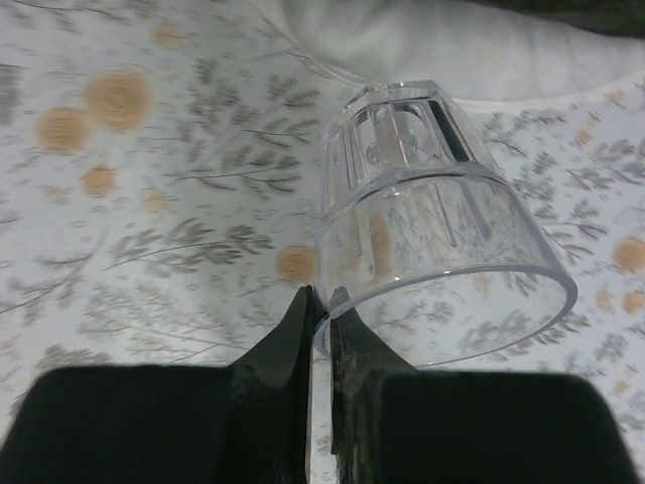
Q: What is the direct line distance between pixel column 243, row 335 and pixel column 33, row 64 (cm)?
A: ~22.3 cm
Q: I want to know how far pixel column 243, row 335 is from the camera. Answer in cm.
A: ~28.0 cm
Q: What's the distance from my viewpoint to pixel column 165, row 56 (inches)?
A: ~10.1 in
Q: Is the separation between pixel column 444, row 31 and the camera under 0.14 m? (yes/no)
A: No
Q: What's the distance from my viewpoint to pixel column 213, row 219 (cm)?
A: ~27.0 cm
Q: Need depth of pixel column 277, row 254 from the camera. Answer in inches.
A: ~10.9 in
